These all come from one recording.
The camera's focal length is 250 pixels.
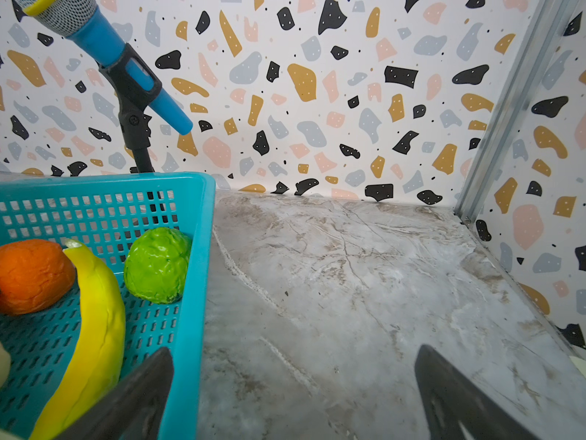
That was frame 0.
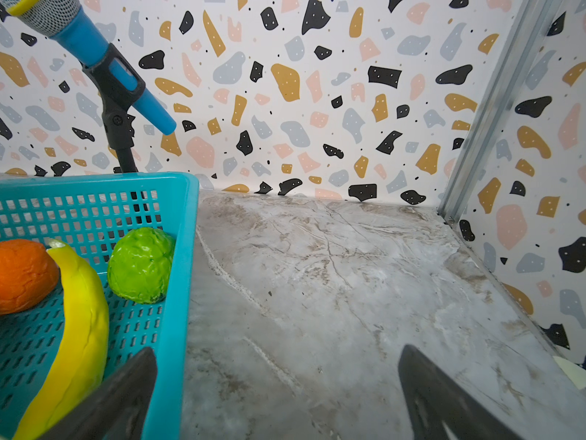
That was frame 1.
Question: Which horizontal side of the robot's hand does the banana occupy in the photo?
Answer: Left

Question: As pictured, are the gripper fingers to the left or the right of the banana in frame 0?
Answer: Right

